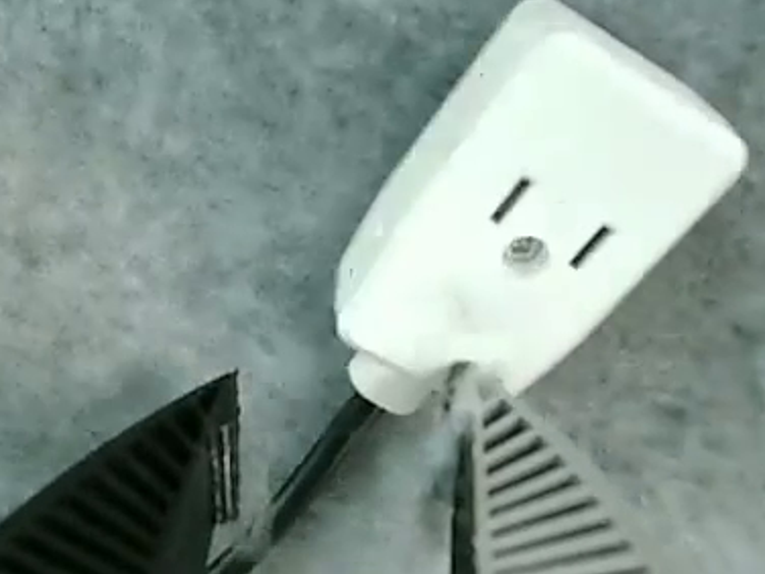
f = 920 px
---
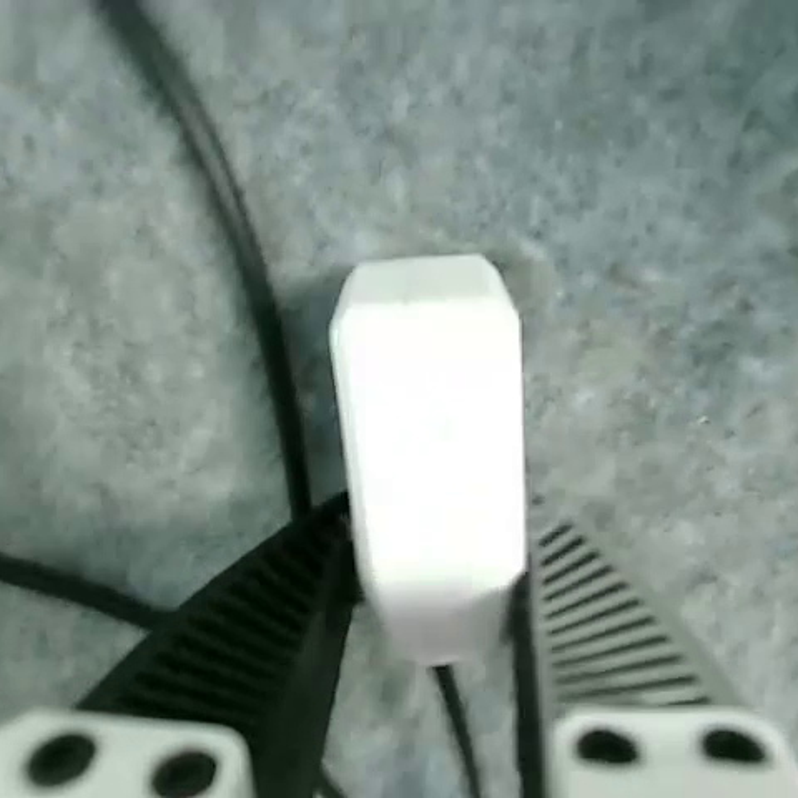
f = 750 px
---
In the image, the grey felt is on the right.
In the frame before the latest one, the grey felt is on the left.
